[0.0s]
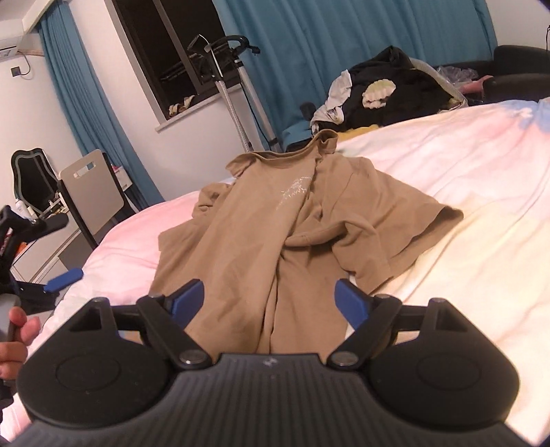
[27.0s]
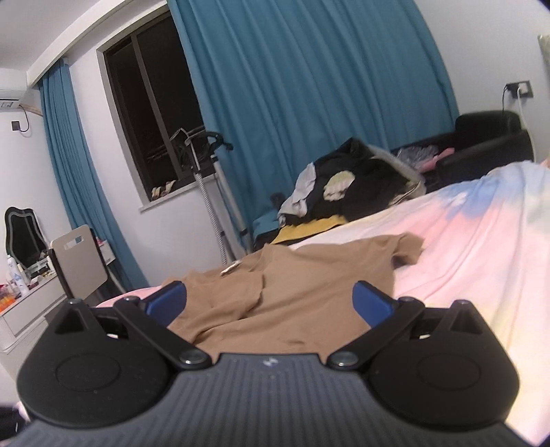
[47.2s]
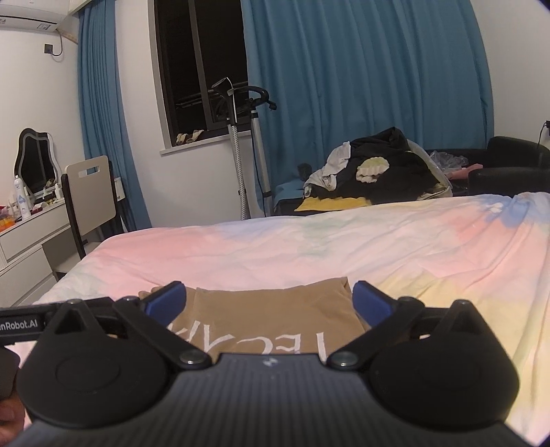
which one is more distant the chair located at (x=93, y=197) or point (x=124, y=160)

point (x=124, y=160)

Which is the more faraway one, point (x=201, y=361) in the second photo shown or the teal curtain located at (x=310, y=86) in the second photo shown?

teal curtain located at (x=310, y=86) in the second photo shown

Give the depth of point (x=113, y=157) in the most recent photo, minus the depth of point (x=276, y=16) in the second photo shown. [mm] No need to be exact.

375

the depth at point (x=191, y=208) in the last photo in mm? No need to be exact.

1793

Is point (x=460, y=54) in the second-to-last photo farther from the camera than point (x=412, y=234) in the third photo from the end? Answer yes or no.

yes

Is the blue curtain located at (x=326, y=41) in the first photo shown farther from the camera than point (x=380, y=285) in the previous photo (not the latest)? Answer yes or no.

yes

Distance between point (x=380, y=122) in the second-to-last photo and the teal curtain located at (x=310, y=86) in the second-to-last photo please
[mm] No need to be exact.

486

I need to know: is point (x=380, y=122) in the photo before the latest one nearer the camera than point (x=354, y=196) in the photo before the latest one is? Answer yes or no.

no

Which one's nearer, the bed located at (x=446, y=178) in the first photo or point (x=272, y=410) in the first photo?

point (x=272, y=410) in the first photo

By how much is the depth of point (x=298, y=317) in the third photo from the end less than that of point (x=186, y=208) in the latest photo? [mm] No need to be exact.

1587

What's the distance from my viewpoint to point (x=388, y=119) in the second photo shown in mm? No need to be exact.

1414

